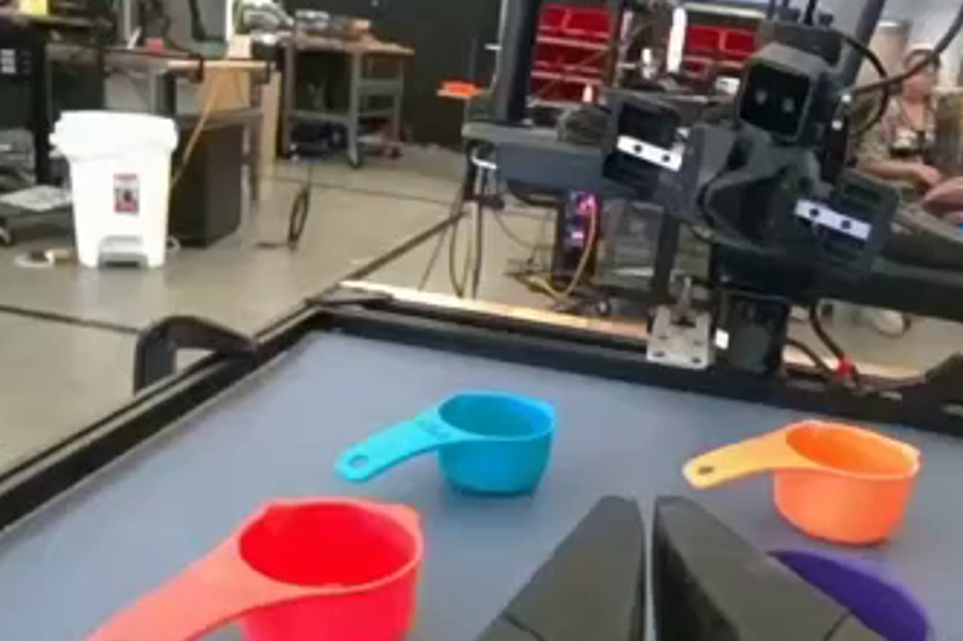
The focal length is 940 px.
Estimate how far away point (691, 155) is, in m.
0.580
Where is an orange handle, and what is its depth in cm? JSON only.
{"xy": [758, 453], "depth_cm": 53.0}
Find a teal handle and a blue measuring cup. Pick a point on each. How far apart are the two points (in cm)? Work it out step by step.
Teal handle: pixel (416, 436), depth ≈ 51.9 cm
Blue measuring cup: pixel (485, 459), depth ≈ 53.3 cm
Offset across the image ≈ 4.0 cm
Depth offset = 53.3 - 51.9 = 1.4 cm
Distance = sqrt(offset across the image^2 + depth offset^2) = sqrt(4.0^2 + 1.4^2) = 4.2 cm
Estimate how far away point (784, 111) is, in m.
0.575
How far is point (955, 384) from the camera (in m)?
0.774
